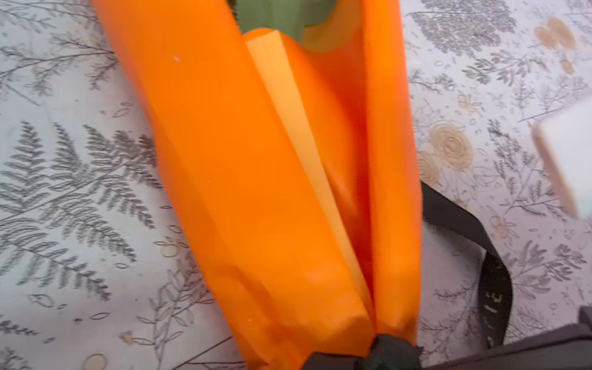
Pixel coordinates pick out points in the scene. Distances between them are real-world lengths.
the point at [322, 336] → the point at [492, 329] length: 14.0cm
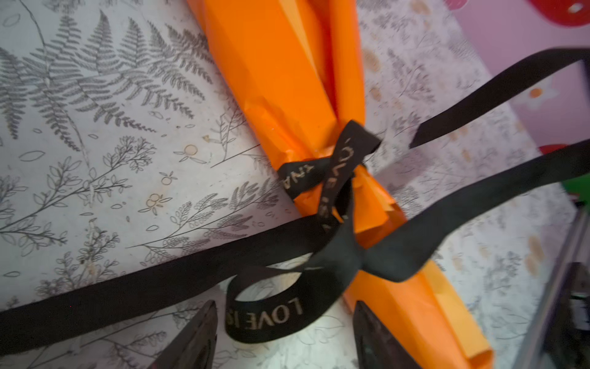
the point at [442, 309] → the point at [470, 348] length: 2.4cm
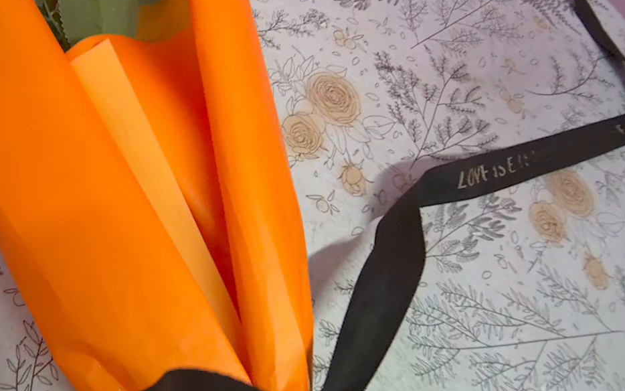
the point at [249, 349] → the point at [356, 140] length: 16.7cm
